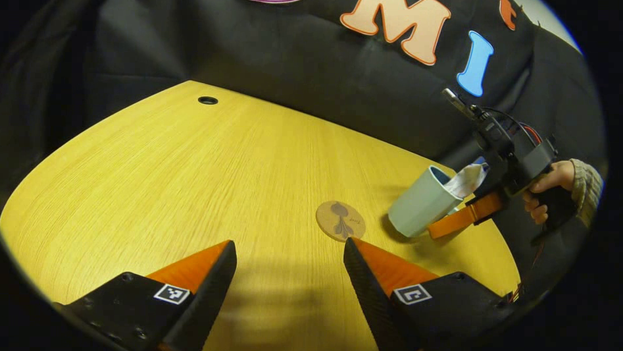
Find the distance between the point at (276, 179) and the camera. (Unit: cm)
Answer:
About 32.6 cm from the camera.
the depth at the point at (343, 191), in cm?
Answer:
Around 37.1 cm.
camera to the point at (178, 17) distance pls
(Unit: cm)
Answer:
That's 34.6 cm.
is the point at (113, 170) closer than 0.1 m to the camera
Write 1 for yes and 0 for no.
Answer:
0
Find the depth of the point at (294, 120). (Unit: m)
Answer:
Approximately 0.545 m.
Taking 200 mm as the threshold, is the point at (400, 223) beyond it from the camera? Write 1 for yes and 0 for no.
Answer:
1
